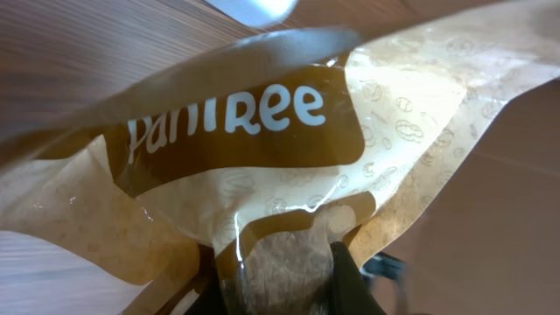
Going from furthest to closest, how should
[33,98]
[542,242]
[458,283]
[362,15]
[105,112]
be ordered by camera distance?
[458,283], [542,242], [362,15], [105,112], [33,98]

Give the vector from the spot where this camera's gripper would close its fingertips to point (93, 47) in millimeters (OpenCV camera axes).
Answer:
(-161, -130, 148)

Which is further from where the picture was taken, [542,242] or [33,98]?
[542,242]

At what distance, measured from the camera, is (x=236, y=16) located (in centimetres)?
29.6

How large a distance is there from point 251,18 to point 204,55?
0.063 meters

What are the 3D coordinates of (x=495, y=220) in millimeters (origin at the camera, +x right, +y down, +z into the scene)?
(544, 158, 711)

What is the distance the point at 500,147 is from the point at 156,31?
823 millimetres

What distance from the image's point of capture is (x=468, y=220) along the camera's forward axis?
75.5 centimetres

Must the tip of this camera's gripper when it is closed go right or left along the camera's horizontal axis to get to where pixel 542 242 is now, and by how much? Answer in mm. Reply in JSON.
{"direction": "right", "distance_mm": 599}

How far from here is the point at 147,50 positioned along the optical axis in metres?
0.270

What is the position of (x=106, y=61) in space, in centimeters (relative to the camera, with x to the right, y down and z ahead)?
(-15.6, -8.7, 25.2)

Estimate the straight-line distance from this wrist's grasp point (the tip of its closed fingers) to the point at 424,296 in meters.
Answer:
0.892

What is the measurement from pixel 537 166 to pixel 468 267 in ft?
0.983

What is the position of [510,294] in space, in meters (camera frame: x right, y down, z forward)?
(0.550, 0.325, 0.673)

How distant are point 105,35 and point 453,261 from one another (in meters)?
0.899

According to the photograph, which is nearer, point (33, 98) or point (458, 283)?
point (33, 98)

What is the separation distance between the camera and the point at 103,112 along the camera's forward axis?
0.857ft

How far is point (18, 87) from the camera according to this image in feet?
0.728

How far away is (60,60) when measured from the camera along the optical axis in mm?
233

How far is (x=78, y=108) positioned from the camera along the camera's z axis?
250mm

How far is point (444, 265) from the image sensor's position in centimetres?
78.1

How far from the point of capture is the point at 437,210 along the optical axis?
812 mm

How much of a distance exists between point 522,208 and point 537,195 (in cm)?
4.3

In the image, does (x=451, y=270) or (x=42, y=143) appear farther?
(x=451, y=270)

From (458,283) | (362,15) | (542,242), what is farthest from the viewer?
(458,283)

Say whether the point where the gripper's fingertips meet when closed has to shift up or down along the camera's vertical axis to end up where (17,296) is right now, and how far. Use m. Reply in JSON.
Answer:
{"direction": "down", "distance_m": 0.096}

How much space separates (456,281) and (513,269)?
0.134m
